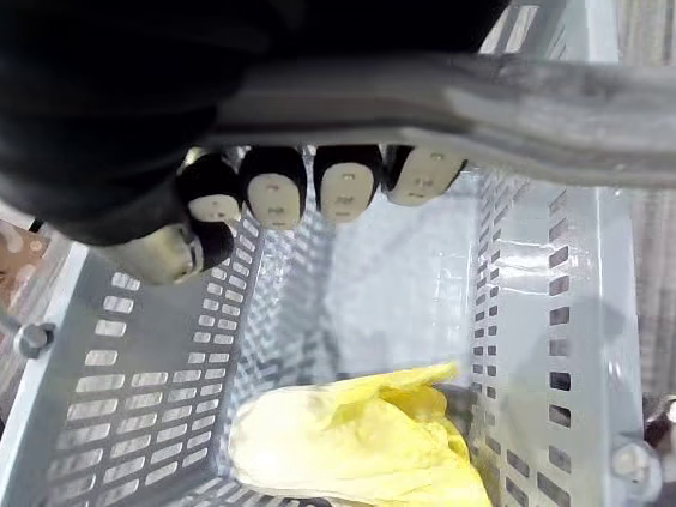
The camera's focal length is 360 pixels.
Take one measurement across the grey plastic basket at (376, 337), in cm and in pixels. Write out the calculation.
Actual size: about 24.5 cm
Edge pixels: (55, 337), (637, 337)
Apparent size = 637 - 55 = 582 px
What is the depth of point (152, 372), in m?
0.25
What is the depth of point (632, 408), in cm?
10.8
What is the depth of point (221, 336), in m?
0.33
